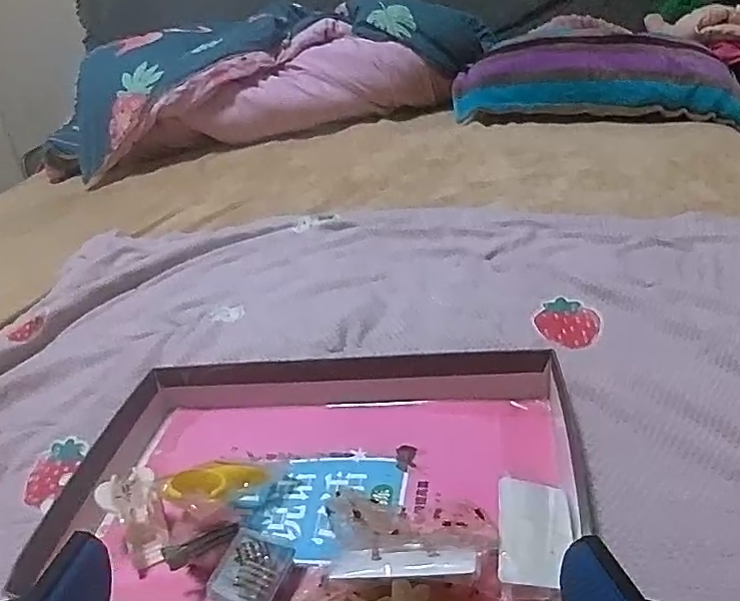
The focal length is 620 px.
<question>Check whether the point at (x=5, y=553) lies at a greater depth than the point at (x=107, y=370).</question>
<answer>No.</answer>
<question>how far apart the point at (x=76, y=350) and the point at (x=617, y=213)
Measure in centimetres. Reply in plain English.</question>
<answer>Straight-line distance, the point at (x=76, y=350) to the point at (x=617, y=213): 63.0 cm.</answer>
<question>What's the distance to the point at (x=178, y=313) from the camera position in centimetres? Reply in plain English.</question>
<answer>The point at (x=178, y=313) has a depth from the camera of 60.2 cm.</answer>
<question>41 cm: is the point at (x=617, y=213) farther than that from the camera?</question>
<answer>Yes.</answer>
<question>Range to the point at (x=76, y=350) in centimetres? Reply in plain English.</question>
<answer>The point at (x=76, y=350) lies at roughly 56.8 cm from the camera.</answer>
<question>What depth would a depth sensor at the camera report for the point at (x=430, y=463) in centimetres? Reply in plain English.</question>
<answer>The distance from the camera to the point at (x=430, y=463) is 37.6 cm.</answer>
<question>Calculate the distance from the point at (x=5, y=553) to the point at (x=107, y=370). Measure in centimetres. Reply in plain English.</question>
<answer>A straight line from the point at (x=5, y=553) to the point at (x=107, y=370) would be 21.5 cm long.</answer>
